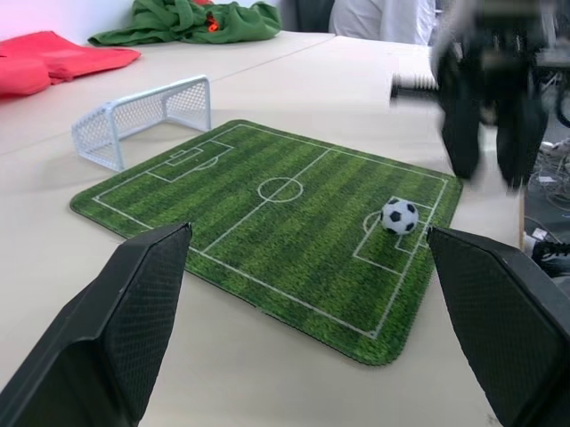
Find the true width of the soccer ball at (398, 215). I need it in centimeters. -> 2.3 centimetres
